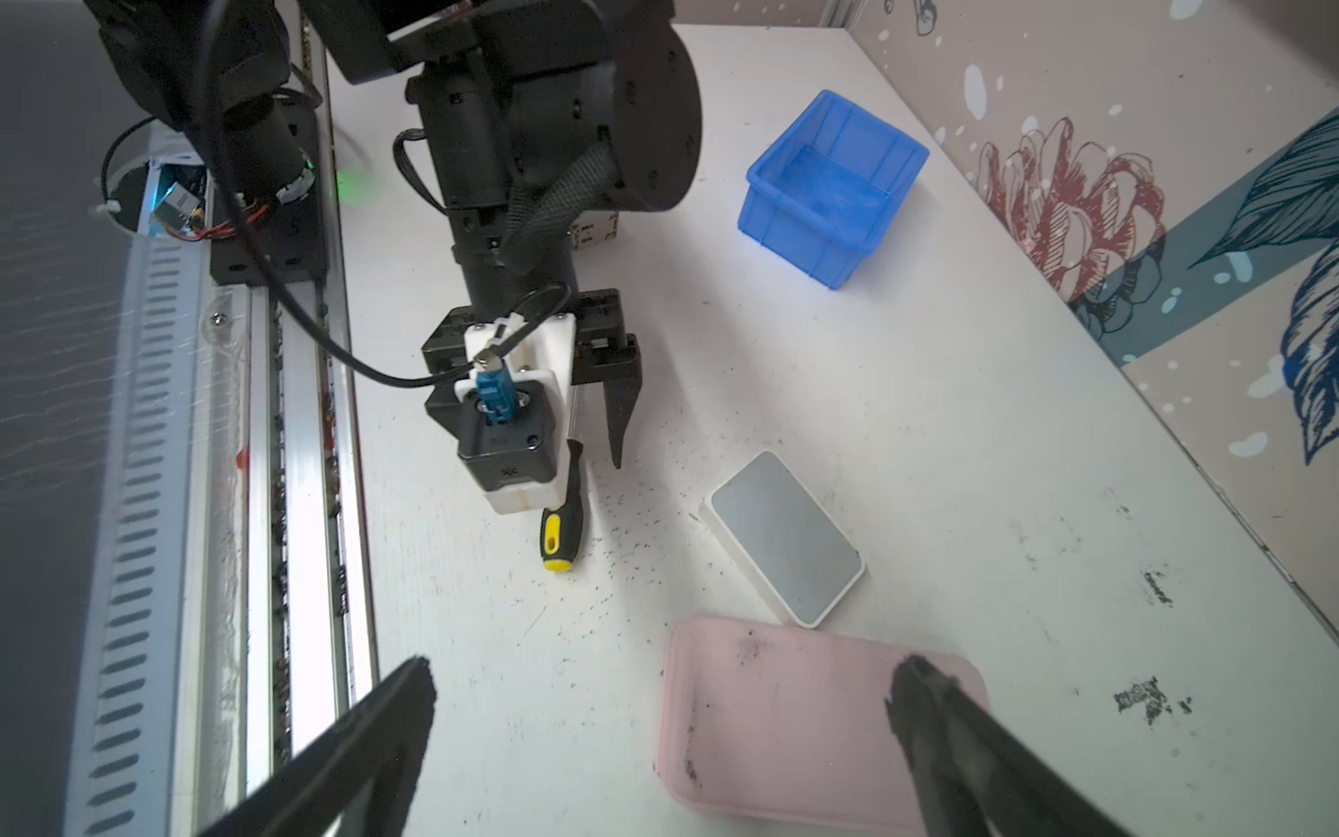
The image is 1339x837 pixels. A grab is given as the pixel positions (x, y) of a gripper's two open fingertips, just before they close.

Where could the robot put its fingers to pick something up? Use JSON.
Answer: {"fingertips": [[767, 137], [810, 161]]}

